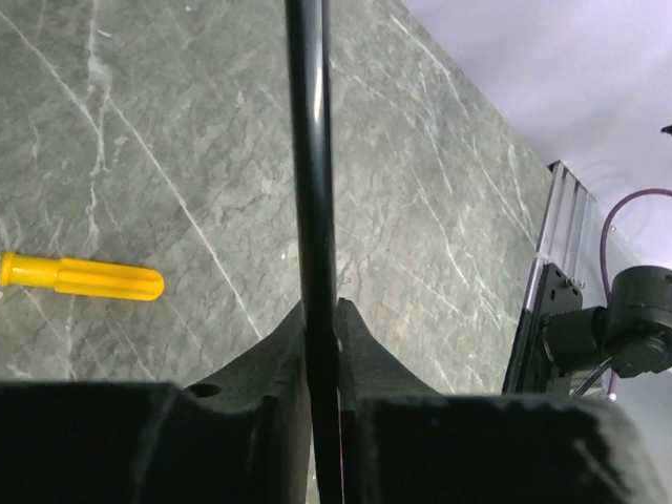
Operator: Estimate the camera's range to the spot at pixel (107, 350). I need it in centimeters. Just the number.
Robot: 26.3
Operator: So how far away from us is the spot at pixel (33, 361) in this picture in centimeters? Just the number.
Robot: 24.2
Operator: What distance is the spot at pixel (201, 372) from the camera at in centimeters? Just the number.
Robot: 28.7
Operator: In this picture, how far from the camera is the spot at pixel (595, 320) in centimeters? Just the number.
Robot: 43.6
